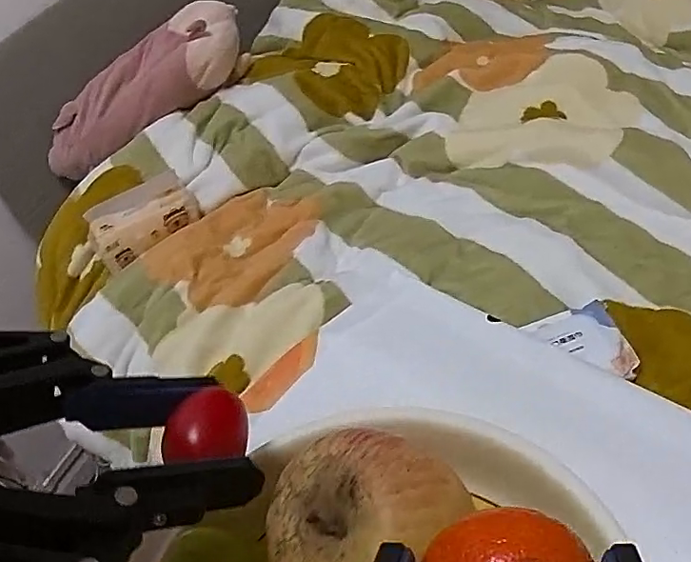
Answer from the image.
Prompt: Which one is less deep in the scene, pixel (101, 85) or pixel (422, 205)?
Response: Pixel (422, 205), by the look of it.

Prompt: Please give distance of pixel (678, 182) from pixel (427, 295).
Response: They're about 39.5 cm apart.

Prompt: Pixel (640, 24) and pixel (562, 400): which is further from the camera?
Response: The more distant is pixel (640, 24).

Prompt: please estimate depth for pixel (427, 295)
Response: It's about 32.5 cm away.

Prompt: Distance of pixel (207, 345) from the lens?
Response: About 64.1 cm from the camera.

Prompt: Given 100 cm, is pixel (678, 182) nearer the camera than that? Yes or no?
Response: yes

